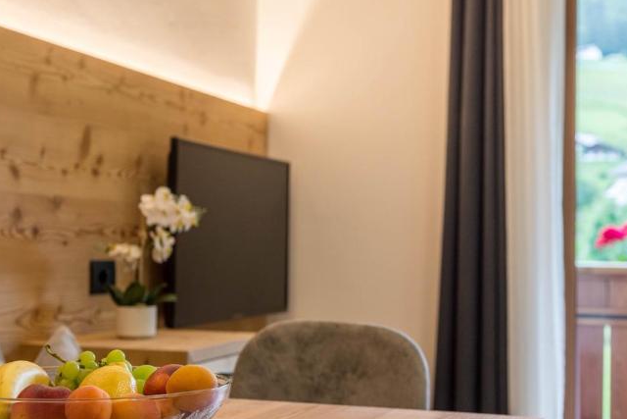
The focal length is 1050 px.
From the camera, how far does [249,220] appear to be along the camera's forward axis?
381 centimetres

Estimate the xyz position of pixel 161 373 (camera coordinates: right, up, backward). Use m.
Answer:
(-0.19, -0.20, -1.29)

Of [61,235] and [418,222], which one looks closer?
[61,235]

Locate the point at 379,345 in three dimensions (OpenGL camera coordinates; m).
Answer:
(0.14, -0.28, -2.19)

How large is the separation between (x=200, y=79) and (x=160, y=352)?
1300 mm

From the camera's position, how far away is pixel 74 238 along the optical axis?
3015 mm

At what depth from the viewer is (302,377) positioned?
2216mm

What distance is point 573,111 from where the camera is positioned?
3925mm

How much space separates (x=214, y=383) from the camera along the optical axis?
1.30 metres

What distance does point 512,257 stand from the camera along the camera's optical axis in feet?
12.3

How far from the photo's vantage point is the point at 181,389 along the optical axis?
4.18 feet

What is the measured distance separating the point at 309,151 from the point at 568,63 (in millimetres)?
1061

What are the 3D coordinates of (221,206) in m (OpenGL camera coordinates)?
(-0.31, 0.01, -3.60)

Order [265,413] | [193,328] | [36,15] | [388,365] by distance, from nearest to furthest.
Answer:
[265,413] < [388,365] < [36,15] < [193,328]

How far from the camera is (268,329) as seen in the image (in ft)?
7.33

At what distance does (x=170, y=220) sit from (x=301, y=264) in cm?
118

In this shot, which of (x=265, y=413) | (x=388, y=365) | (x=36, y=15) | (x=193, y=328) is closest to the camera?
(x=265, y=413)

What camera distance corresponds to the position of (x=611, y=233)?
3.85 m

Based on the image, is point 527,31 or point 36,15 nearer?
point 36,15

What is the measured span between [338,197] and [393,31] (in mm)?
683

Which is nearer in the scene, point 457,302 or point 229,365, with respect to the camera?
point 229,365

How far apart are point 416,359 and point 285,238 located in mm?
2016

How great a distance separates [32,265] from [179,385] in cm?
167
